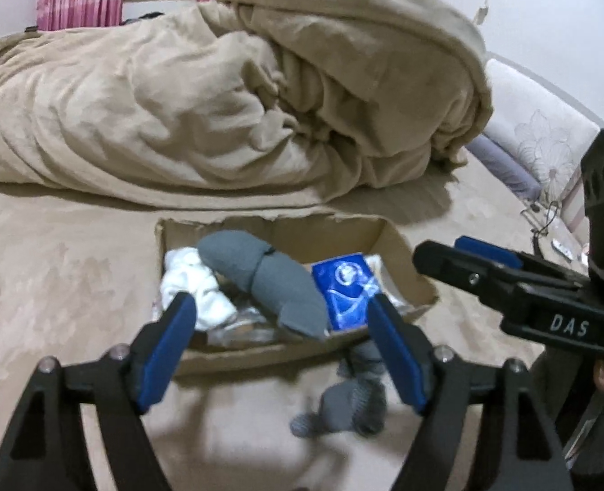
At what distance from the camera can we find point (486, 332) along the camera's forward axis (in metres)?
0.317

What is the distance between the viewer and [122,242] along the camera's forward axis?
0.872 ft

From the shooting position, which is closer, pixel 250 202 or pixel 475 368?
pixel 475 368

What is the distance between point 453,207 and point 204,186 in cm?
52.1

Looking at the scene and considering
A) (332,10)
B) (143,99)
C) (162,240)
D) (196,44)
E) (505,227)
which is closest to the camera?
(162,240)

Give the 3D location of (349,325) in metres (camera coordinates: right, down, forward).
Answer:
(0.042, 0.069, 0.228)

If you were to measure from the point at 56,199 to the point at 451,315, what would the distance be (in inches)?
22.29

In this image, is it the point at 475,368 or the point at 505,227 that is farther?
the point at 505,227

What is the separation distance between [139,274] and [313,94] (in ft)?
1.026

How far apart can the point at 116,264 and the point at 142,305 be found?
0.061m

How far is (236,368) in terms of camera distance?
0.663ft

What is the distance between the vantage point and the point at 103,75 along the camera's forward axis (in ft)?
0.790

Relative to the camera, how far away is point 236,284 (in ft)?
0.653

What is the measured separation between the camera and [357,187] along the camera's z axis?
1.600 ft

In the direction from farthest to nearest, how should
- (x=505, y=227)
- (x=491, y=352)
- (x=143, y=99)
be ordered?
(x=505, y=227) → (x=491, y=352) → (x=143, y=99)

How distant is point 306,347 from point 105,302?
0.192 meters

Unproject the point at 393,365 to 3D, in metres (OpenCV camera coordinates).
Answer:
(0.034, 0.043, 0.090)

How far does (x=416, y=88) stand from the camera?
0.273 meters

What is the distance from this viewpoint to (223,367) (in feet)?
0.618

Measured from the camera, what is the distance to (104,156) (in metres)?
0.265

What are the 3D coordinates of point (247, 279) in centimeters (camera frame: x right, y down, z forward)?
(-3.9, 2.4, 19.3)

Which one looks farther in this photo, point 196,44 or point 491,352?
point 196,44

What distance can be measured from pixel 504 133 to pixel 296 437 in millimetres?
1322
